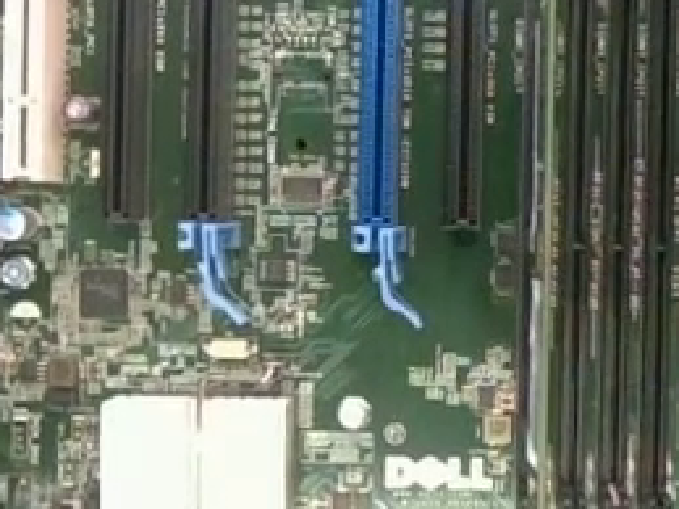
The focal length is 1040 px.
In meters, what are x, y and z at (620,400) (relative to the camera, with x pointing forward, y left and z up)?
(0.250, -0.069, -0.036)

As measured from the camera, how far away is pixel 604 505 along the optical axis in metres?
0.25

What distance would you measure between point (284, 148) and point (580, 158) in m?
0.07

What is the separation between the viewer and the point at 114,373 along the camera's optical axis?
0.878 ft

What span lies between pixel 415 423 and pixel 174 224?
77mm

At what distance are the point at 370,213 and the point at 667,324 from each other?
78 millimetres

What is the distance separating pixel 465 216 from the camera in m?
0.25

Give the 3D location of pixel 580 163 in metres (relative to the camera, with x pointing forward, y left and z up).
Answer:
(0.249, -0.059, 0.022)

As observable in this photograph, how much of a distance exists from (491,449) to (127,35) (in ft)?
0.44

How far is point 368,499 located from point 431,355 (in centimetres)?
3.9

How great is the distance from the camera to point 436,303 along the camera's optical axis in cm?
25.7

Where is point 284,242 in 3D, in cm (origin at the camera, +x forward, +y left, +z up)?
(26.1, 1.3, 0.3)

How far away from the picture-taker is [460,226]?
24.7cm

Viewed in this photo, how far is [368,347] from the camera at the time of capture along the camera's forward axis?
25.9 cm

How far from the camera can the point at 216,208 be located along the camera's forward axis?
0.25 metres

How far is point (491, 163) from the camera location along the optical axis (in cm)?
25.4

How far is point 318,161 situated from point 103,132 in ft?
0.17

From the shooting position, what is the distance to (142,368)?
0.875ft

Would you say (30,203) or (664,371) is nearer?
(664,371)
